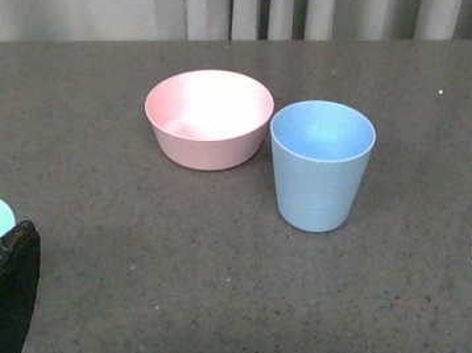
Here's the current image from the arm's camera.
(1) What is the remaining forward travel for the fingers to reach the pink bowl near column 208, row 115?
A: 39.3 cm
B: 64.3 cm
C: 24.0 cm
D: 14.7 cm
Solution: A
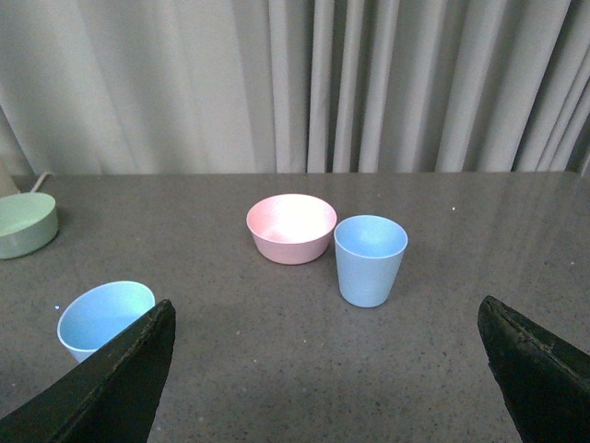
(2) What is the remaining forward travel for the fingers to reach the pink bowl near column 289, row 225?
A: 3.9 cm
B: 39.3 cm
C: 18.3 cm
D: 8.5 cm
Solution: B
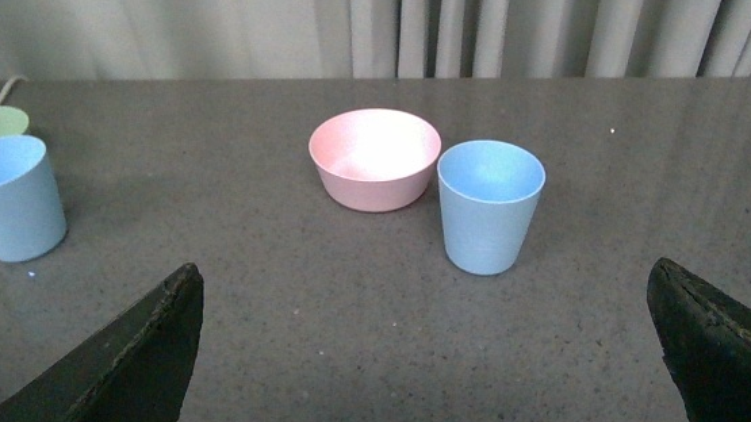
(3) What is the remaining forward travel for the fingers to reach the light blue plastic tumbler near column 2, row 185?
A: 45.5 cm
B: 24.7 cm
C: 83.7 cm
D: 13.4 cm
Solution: B
